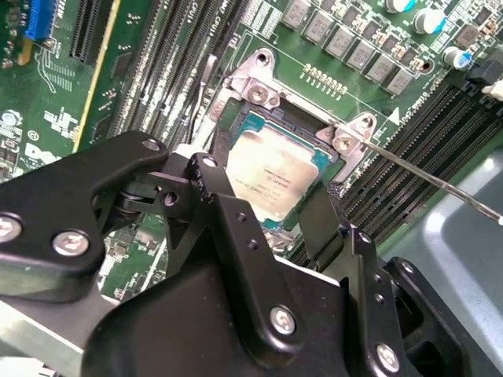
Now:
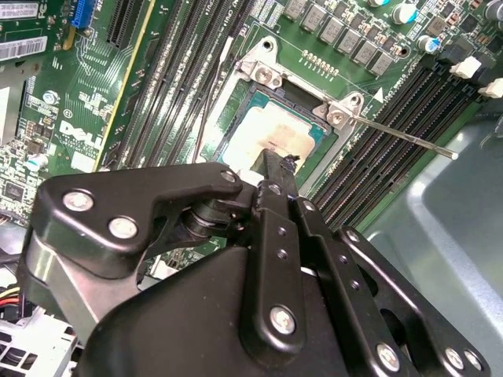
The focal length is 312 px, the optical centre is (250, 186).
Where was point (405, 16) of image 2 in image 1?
[430, 24]
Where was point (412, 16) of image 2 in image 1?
[439, 24]
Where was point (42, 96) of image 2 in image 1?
[1, 116]
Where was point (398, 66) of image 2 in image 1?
[418, 83]
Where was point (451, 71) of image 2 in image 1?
[484, 91]
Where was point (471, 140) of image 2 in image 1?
[501, 167]
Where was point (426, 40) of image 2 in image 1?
[455, 53]
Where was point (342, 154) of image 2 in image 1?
[349, 181]
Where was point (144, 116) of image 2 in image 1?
hidden
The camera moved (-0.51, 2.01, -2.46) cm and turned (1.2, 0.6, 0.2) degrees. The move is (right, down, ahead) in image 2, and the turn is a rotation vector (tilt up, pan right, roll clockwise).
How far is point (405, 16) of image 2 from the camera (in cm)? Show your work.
In image 1: (430, 24)
Lens distortion: small
Without the rotation = (430, 24) rotated by (-1.2, -0.6, -0.2) degrees = (423, 33)
Parallax in x = 423 - 405 = 18 px
Pixels from centre = 423 - 250 = 173 px
Depth = (focal length * move right - pixels from centre * move ahead) / parallax = (312 * (-0.51) - 173 * (-2.46)) / 18 = (-159.12 - (-425.58)) / 18 = 266.46 / 18 = 14.8 cm
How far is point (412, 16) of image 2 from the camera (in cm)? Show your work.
In image 1: (439, 24)
Lens distortion: small
Without the rotation = (439, 24) rotated by (-1.2, -0.6, -0.2) degrees = (432, 33)
Parallax in x = 432 - 412 = 20 px
Pixels from centre = 432 - 250 = 182 px
Depth = (focal length * move right - pixels from centre * move ahead) / parallax = (312 * (-0.51) - 182 * (-2.46)) / 20 = (-159.12 - (-447.72)) / 20 = 288.6 / 20 = 14.4 cm
